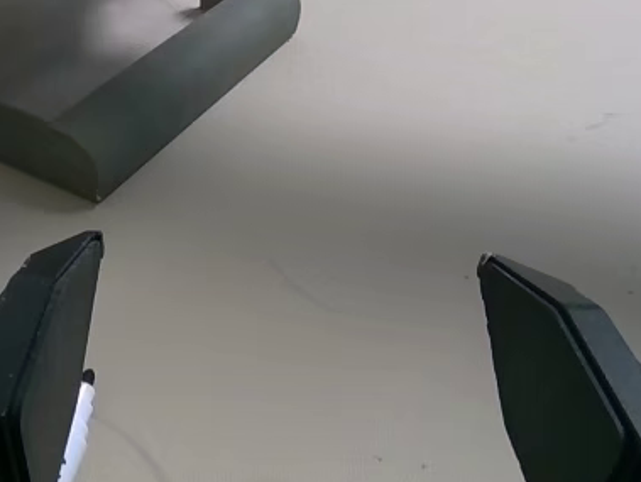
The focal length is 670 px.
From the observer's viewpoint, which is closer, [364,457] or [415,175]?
[364,457]

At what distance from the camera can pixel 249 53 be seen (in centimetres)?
29.6

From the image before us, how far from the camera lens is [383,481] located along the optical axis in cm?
17.3

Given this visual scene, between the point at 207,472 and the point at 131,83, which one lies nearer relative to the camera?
the point at 207,472

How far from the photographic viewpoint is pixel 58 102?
27.7cm

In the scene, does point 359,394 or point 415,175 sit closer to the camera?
point 359,394

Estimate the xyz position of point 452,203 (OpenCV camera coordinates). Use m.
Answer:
(0.048, -0.014, 0.254)

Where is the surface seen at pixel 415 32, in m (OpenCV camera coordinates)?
(0.047, -0.106, 0.346)

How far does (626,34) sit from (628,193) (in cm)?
13.7

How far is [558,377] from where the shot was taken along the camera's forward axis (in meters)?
0.099

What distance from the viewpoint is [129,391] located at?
18.1 cm

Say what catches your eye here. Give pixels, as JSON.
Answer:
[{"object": "open grey glasses case", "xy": [115, 60]}]

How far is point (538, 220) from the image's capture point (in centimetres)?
25.2

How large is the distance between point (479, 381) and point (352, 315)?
1.62 inches

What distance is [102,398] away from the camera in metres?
0.178

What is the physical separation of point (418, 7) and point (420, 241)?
184 millimetres

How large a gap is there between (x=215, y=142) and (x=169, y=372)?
0.363 ft

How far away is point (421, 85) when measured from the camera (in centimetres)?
31.1
